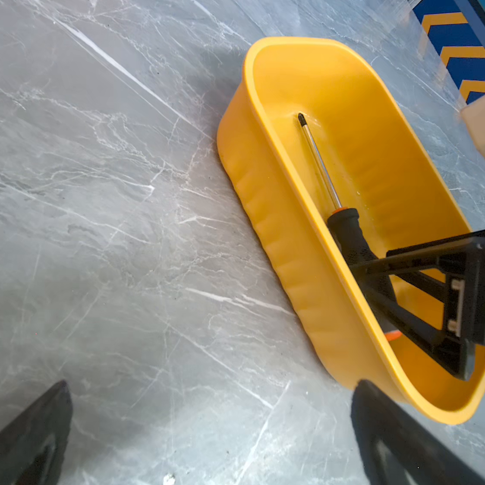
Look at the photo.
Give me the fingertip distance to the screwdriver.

0.187 m from the fingertips.

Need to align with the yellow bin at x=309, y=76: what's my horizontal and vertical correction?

0.082 m right and 0.088 m up.

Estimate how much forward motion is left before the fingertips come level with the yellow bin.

Approximately 0.214 m.

